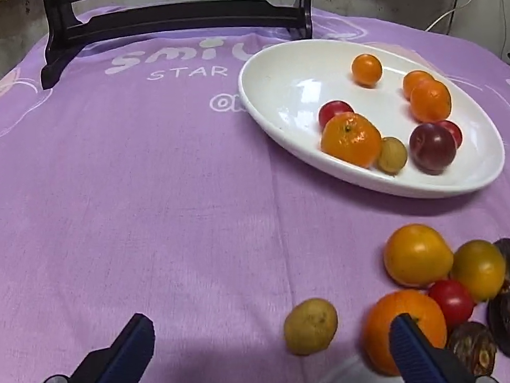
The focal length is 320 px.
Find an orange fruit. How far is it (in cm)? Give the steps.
Position in the image: (349, 136)
Endpoints: (324, 127), (381, 148)
Span in pixels = √((381 - 324)² + (148 - 127)²) = 61 px
Physical span ≈ 4.2 cm
Depth = focal length · physical span / span in pixels = 320 · 4.2 / 61 = 22.0 cm
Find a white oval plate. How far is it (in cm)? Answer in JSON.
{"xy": [285, 83], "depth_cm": 30.2}
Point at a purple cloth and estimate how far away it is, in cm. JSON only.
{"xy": [101, 198], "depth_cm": 20.8}
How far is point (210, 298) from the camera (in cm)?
17.2
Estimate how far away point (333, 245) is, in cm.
19.9
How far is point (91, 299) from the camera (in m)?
0.164
